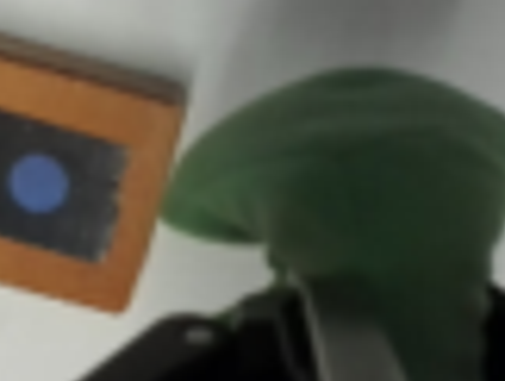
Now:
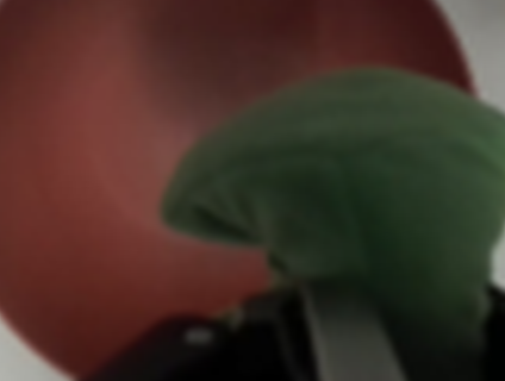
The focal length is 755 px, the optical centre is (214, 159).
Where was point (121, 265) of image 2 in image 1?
out of view
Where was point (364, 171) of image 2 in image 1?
moved
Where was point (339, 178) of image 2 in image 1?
moved
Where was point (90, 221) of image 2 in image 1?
out of view
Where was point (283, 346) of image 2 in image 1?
on the gripper
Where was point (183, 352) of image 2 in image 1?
on the gripper
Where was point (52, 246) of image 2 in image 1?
out of view
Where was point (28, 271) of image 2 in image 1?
out of view
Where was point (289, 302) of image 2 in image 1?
on the gripper
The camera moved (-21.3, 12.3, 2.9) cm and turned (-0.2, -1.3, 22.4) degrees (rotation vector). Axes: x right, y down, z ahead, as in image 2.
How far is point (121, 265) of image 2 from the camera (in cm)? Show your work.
In image 1: out of view, so can't triangulate
Estimated depth ≈ 30.1 cm
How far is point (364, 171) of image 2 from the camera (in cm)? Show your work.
In image 1: it moved, so can't triangulate
Estimated depth ≈ 13.1 cm
